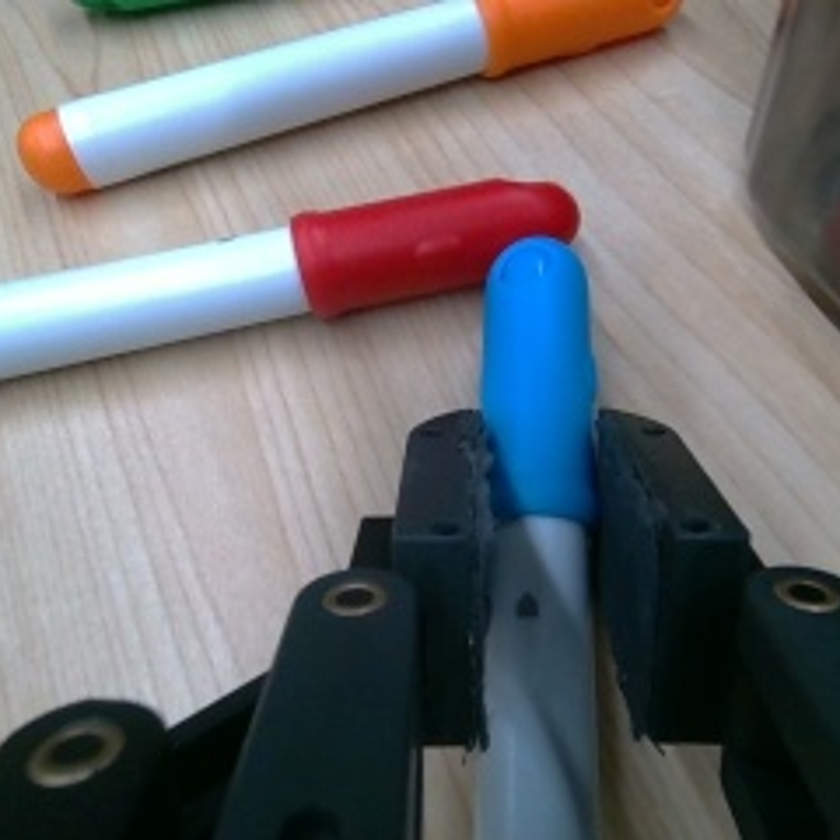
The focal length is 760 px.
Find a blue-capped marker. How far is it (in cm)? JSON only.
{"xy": [540, 761], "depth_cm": 7.7}
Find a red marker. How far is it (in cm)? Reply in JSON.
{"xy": [369, 253], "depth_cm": 12.3}
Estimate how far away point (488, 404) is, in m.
0.097
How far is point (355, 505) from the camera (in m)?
0.117
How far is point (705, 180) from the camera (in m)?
0.147
